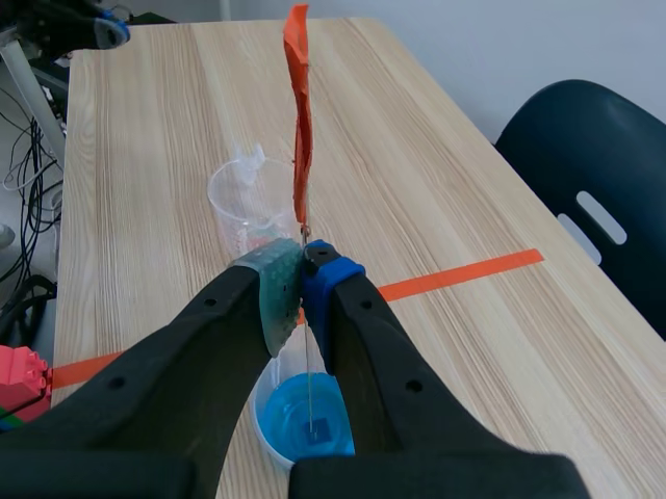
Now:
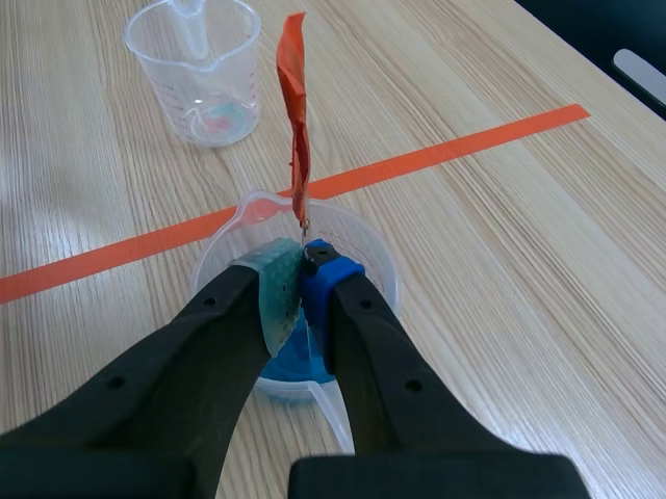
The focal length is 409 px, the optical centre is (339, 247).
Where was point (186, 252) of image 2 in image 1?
hidden
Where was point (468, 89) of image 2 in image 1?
[453, 229]
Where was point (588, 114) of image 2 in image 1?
[542, 259]
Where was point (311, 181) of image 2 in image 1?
hidden
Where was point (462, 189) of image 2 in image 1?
[440, 316]
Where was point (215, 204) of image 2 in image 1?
hidden
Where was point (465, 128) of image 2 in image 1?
[447, 262]
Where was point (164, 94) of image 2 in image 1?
[229, 231]
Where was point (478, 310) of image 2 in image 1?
hidden
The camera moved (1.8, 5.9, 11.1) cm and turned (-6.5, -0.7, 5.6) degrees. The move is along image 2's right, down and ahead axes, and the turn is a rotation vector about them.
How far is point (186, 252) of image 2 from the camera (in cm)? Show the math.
Same point in image 1: hidden, so can't triangulate
Depth ≈ 29.0 cm
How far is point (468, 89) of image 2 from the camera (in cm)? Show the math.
Same point in image 1: (453, 229)
Lens distortion: small
With the camera's turn undone = (453, 229) rotated by (6.5, 0.7, -5.6) degrees = (455, 170)
Parallax in y = 170 - 89 = 81 px
Pixels from centre = 170 - 247 = -77 px
Depth = (focal length × move down - pixels from centre × move ahead) / parallax = (409 × 5.9 - (-77) × 11.1) / 81 = (2413.1 - (-854.7)) / 81 = 3267.8 / 81 = 40.3 cm
